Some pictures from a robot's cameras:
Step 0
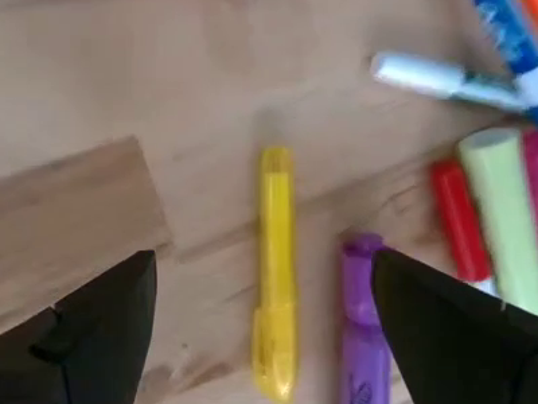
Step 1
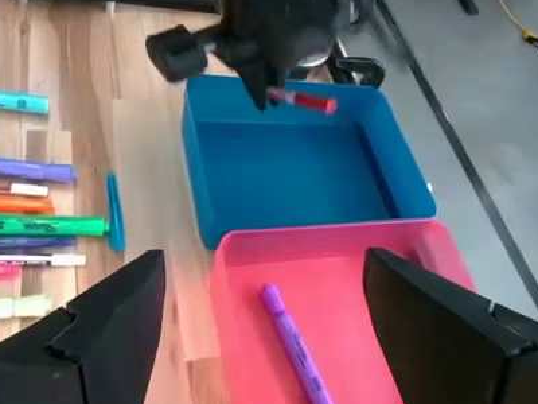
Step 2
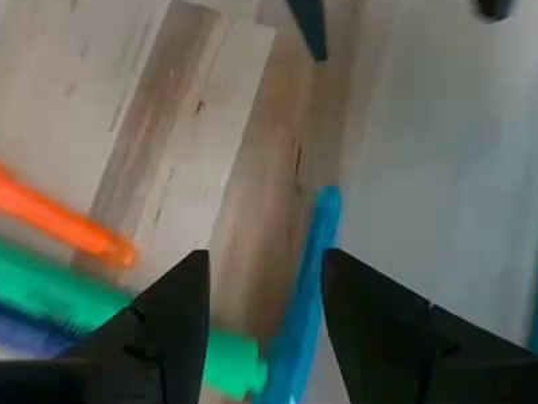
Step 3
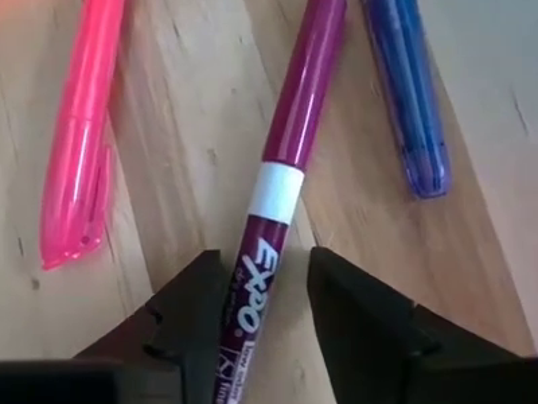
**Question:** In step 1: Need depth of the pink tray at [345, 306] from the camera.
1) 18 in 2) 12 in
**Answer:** 1) 18 in

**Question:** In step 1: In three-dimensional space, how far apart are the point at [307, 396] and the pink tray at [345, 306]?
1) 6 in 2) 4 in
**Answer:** 2) 4 in

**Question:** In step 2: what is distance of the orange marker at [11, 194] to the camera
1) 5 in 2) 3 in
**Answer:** 1) 5 in

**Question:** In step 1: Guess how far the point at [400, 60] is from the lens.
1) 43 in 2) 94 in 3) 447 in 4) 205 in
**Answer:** 2) 94 in

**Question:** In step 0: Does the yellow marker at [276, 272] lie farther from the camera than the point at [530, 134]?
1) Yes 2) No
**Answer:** 2) No

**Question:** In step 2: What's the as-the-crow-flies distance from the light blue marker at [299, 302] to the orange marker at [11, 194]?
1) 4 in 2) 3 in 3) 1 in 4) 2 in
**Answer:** 1) 4 in

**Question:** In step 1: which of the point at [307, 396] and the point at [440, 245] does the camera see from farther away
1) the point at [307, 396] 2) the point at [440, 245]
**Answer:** 2) the point at [440, 245]

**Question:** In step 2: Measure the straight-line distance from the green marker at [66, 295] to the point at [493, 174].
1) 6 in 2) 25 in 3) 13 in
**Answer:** 1) 6 in

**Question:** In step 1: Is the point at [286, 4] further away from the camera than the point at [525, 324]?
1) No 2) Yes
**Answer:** 2) Yes

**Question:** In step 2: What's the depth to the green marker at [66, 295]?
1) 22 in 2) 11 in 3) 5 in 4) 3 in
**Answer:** 3) 5 in

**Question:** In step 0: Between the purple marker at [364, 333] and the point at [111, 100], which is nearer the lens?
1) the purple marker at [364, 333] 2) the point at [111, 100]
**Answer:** 2) the point at [111, 100]

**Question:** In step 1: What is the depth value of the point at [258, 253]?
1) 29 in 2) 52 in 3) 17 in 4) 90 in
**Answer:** 3) 17 in

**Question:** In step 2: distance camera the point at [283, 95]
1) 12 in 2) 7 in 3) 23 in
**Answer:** 2) 7 in

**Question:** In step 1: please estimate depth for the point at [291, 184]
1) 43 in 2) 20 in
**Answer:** 2) 20 in

